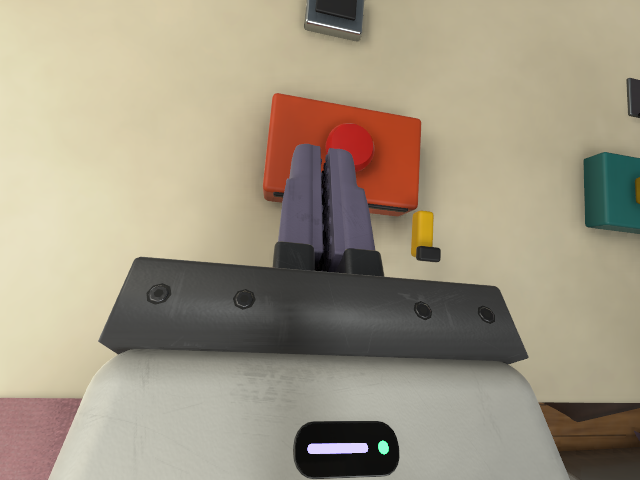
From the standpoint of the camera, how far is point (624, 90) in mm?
305

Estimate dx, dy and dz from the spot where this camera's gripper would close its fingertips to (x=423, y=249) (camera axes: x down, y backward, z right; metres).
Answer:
(0.034, -0.055, 0.070)

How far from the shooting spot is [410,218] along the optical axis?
24.7 centimetres

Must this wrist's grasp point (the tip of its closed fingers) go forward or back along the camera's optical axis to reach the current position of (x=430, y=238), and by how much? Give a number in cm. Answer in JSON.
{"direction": "forward", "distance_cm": 6.4}

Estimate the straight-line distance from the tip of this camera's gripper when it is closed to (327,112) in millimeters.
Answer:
107

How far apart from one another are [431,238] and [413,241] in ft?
0.039

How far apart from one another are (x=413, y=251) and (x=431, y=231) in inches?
0.72

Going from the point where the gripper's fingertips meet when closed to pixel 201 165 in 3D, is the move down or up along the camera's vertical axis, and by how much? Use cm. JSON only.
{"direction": "up", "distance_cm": 3.2}

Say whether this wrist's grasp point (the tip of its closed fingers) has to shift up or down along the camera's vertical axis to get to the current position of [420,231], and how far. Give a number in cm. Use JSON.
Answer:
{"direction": "down", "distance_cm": 2.1}

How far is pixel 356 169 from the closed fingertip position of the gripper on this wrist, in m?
0.080

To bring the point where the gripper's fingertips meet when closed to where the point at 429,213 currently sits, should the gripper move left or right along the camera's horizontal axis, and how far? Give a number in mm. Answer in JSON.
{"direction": "right", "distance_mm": 78}

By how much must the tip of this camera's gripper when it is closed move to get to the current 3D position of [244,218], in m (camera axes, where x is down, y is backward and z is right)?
(0.010, -0.094, -0.059)

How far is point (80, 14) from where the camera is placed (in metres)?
0.217

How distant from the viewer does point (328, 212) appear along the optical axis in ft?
0.323

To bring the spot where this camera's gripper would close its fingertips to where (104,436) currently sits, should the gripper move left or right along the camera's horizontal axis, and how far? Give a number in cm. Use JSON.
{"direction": "left", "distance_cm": 3.3}

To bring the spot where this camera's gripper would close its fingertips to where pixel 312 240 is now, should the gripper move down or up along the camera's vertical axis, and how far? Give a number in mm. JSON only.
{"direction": "down", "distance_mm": 27}

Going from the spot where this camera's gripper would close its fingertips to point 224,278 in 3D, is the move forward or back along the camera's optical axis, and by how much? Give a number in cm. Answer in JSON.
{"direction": "back", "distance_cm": 6.4}

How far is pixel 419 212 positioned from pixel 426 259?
3.4cm

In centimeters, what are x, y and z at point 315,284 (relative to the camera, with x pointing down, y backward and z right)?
(1.1, -6.8, -0.1)

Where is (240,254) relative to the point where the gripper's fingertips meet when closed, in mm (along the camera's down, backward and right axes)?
(39, -91, -61)
